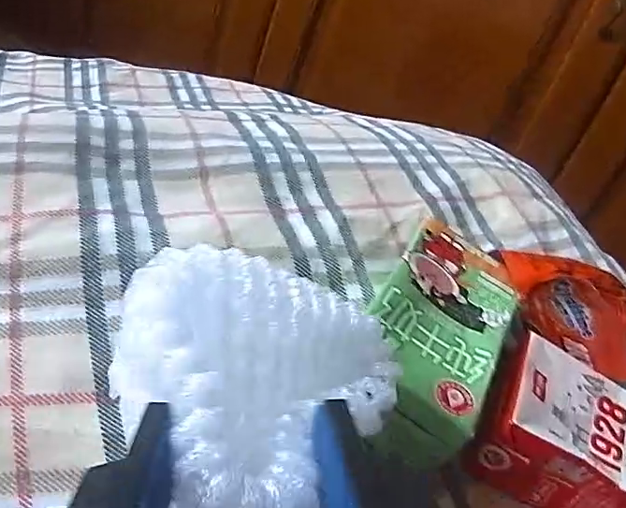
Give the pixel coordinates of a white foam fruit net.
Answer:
[240, 377]

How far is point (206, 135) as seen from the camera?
26.4 centimetres

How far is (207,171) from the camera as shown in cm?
24.4

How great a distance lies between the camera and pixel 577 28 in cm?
60.2

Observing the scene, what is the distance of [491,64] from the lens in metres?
0.68

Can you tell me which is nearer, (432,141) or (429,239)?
(429,239)

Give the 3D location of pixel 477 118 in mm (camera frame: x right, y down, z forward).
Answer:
(220, -178, 729)

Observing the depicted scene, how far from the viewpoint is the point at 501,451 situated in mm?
170

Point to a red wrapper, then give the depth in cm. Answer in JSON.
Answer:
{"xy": [582, 301], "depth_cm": 19.5}

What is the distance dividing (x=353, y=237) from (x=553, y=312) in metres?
0.09

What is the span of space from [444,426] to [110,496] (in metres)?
0.10

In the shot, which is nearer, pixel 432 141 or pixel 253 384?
pixel 253 384

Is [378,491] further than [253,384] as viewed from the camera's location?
No

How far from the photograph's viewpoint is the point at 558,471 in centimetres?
16.7

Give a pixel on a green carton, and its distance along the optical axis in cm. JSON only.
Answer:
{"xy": [432, 362], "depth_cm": 17.2}

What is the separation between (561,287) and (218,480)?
14.0 centimetres

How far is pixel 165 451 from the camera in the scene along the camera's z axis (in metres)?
0.10

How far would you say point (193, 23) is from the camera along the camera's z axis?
0.87 meters

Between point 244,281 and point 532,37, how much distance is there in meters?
0.64

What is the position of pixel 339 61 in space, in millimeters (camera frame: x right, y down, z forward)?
(41, -272, 786)
